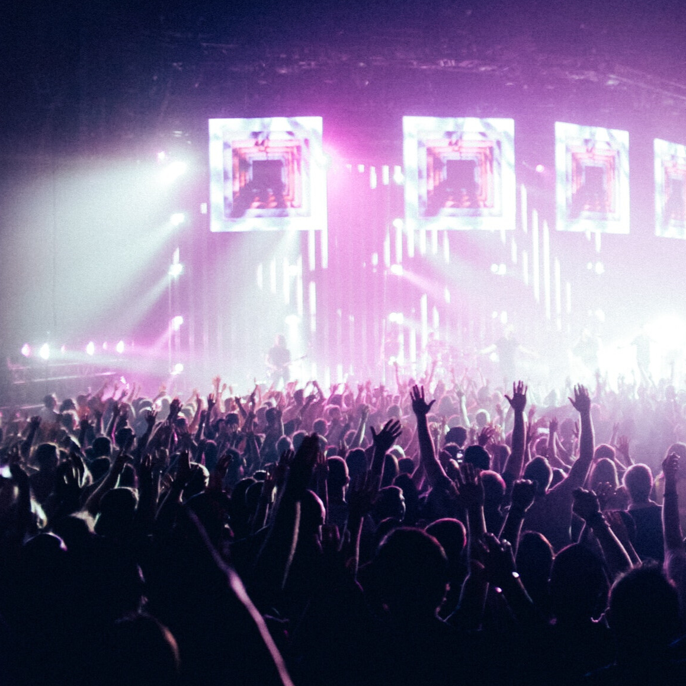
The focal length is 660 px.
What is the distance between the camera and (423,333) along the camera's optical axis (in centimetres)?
1434

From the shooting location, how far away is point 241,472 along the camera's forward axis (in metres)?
4.03

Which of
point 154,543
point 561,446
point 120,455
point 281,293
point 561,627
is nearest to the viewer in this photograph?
point 561,627

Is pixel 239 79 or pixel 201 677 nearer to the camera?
pixel 201 677

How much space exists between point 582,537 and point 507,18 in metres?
10.0

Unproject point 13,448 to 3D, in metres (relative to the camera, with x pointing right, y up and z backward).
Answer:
(-1.99, -0.64, -4.02)

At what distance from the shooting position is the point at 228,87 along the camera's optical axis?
40.5ft

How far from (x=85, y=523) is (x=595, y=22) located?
11184mm

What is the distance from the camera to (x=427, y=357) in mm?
13955

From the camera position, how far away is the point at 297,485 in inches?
82.8

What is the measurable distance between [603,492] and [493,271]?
1203 centimetres

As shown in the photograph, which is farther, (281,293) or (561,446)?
(281,293)

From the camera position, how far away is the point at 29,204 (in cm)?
1040

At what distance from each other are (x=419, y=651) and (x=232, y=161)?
1018cm

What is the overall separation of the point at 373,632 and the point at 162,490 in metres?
1.93

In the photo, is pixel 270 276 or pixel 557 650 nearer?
pixel 557 650

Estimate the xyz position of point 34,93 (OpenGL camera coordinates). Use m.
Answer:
(-4.48, 3.61, -9.77)

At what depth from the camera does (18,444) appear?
4288 millimetres

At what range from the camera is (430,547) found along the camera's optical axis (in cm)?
162

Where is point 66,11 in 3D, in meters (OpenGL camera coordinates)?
(-3.78, 4.53, -9.22)

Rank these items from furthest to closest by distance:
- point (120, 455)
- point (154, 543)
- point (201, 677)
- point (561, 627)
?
point (120, 455), point (154, 543), point (561, 627), point (201, 677)

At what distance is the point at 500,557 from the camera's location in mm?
1844

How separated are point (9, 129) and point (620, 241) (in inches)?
477
